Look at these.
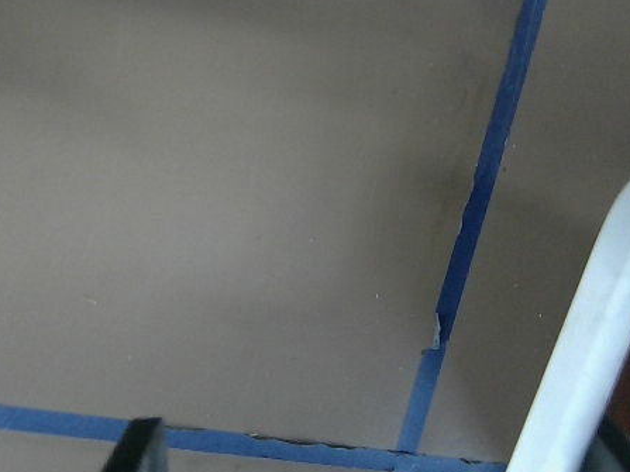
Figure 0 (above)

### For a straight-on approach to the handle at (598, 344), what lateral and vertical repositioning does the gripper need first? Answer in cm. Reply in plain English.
In the wrist camera view, aligning the jaws with the handle at (598, 344) takes a move of 4.7 centimeters to the right and 2.9 centimeters up.

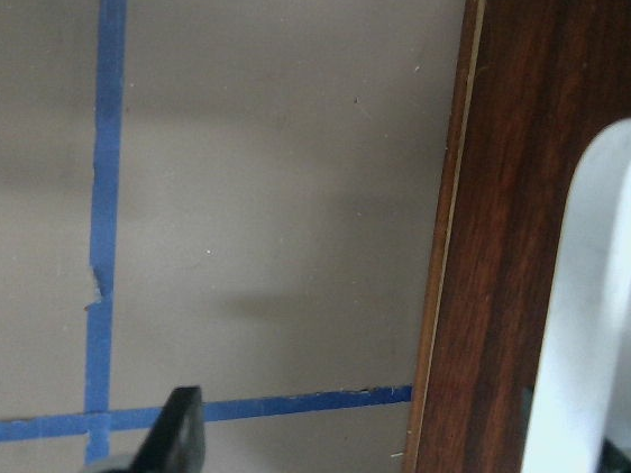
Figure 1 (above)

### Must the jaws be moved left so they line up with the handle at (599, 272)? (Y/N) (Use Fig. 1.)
N

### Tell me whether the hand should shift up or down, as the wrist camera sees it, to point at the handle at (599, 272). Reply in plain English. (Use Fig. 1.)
To face the handle at (599, 272) head-on, the arm should shift in its camera frame up.

